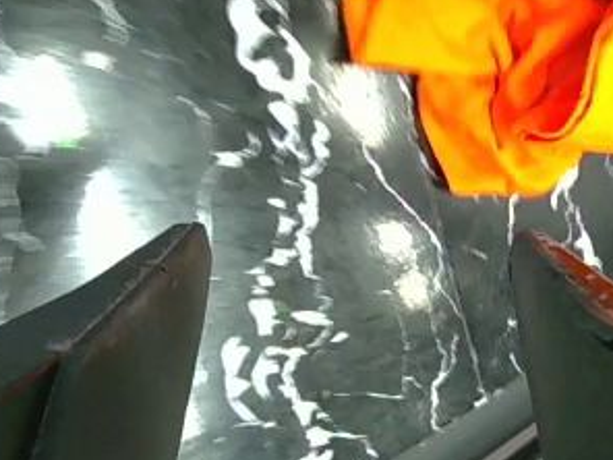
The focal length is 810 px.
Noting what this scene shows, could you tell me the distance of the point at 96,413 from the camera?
0.315ft

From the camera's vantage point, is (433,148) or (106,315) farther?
(433,148)

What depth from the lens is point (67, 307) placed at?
10.7cm

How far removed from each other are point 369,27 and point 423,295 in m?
0.115

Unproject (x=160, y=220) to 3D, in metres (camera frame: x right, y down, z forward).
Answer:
(-0.050, -0.004, 0.287)

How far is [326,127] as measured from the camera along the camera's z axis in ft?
1.019

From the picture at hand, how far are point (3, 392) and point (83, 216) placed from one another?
20.4cm

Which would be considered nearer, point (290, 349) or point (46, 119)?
point (46, 119)

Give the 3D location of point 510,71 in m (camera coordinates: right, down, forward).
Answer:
(0.083, -0.065, 0.320)

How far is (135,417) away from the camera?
112 millimetres

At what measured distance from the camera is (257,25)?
0.292m

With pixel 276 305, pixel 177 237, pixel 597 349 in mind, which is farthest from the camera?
pixel 276 305

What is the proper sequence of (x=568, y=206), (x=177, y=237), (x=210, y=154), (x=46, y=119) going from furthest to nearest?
(x=568, y=206), (x=210, y=154), (x=46, y=119), (x=177, y=237)

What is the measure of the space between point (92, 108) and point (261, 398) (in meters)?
0.126

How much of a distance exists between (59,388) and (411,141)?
259 mm

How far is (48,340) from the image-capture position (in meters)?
0.095

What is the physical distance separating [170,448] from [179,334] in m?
0.017

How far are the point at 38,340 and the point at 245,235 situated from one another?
0.208 m

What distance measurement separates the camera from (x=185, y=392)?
14.1 cm

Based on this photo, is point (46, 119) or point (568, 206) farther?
point (568, 206)

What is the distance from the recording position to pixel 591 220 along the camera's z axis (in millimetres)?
384

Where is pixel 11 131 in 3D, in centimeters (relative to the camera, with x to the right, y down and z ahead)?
(-9.3, -3.2, 26.1)

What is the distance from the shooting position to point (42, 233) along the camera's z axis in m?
0.270
